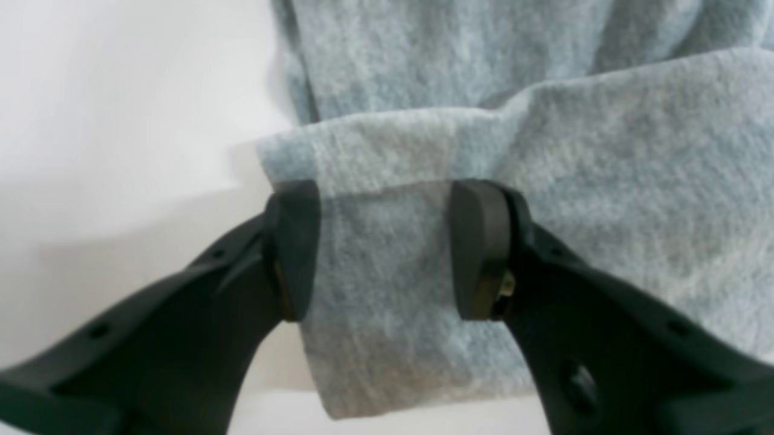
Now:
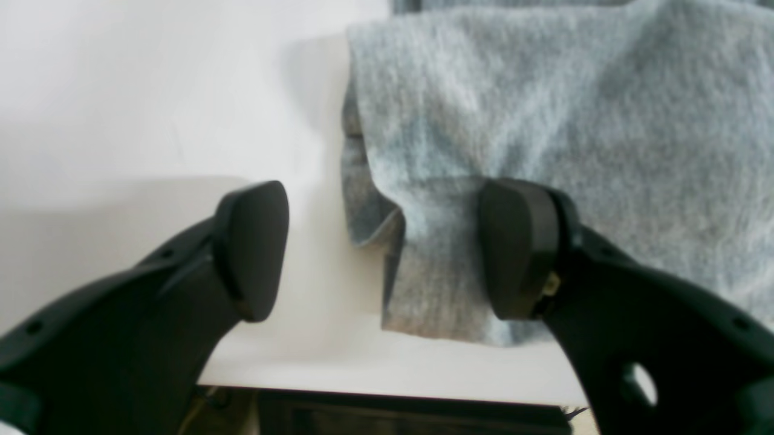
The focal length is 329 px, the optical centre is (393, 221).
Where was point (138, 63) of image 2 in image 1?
[82, 214]
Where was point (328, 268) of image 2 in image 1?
[293, 367]
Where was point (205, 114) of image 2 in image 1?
[150, 249]
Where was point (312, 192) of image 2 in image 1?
hidden
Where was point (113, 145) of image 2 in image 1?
[78, 288]
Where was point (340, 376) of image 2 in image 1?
out of view
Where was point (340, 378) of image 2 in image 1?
out of view
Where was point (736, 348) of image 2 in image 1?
on the gripper
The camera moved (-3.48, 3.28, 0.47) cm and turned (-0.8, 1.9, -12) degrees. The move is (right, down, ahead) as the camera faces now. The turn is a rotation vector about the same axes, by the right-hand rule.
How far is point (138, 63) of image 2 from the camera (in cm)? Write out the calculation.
Match in image 1: (82, 214)
Lens distortion: small
Without the rotation = (82, 214) rotated by (0.8, -1.9, 12) degrees = (69, 141)
Parallax in y = 141 - 63 = 78 px
Pixels from centre = 141 - 221 = -80 px
Depth = (focal length × move down - pixels from centre × move ahead) / parallax = (329 × 3.28 - (-80) × 0.47) / 78 = (1079.12 - (-37.6)) / 78 = 1116.72 / 78 = 14.3 cm
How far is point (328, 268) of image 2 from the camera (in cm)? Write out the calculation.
Match in image 1: (293, 367)
Lens distortion: small
Without the rotation = (293, 367) rotated by (0.8, -1.9, 12) degrees = (254, 338)
Parallax in x = 254 - 328 = -74 px
Pixels from centre = 254 - 393 = -139 px
Depth = (focal length × move right - pixels from centre × move ahead) / parallax = (329 × (-3.48) - (-139) × 0.47) / (-74) = (-1144.92 - (-65.33)) / (-74) = -1079.59 / (-74) = 14.6 cm
